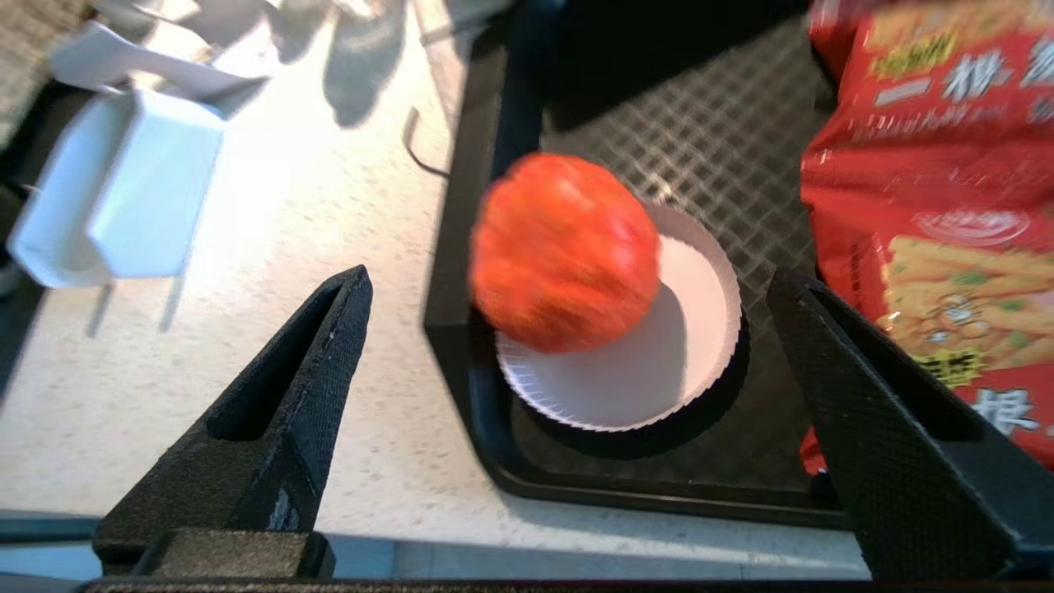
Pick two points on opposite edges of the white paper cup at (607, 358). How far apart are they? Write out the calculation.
Actual size ≈ 10.9 cm
Edge pixels: (543, 415), (725, 255)
Size in the image = √((725 − 543)² + (415 − 255)²) = 242 px
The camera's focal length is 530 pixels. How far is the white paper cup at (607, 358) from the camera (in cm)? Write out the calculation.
Depth = focal length × actual size ÷ size in the image = 530 × 10.9 ÷ 242 = 23.9 cm
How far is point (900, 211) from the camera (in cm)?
19.8
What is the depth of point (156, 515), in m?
0.06
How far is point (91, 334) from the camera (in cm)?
42.5
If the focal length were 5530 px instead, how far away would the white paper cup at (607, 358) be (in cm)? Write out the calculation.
Depth = focal length × actual size ÷ size in the image = 5530 × 10.9 ÷ 242 = 249.1 cm
